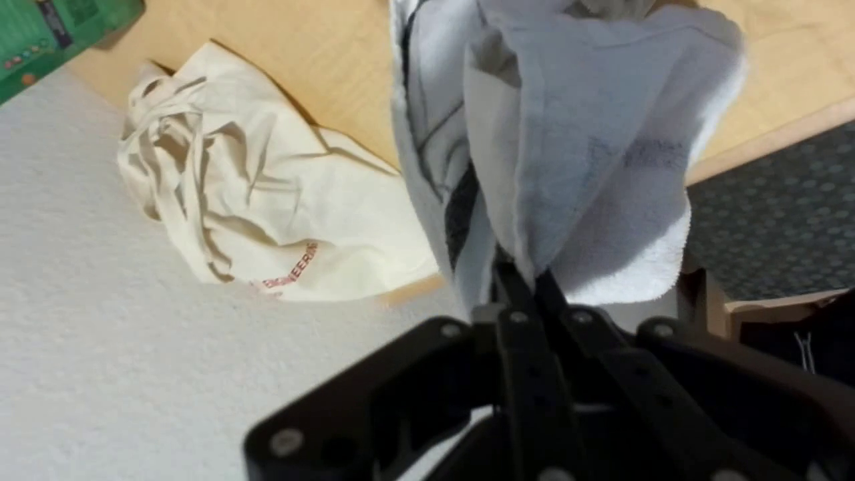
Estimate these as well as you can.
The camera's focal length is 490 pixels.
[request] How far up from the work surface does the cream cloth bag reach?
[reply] 4.7in.
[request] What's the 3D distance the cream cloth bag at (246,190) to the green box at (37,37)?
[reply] 6.5in.
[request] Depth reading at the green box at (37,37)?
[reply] 12.8in.
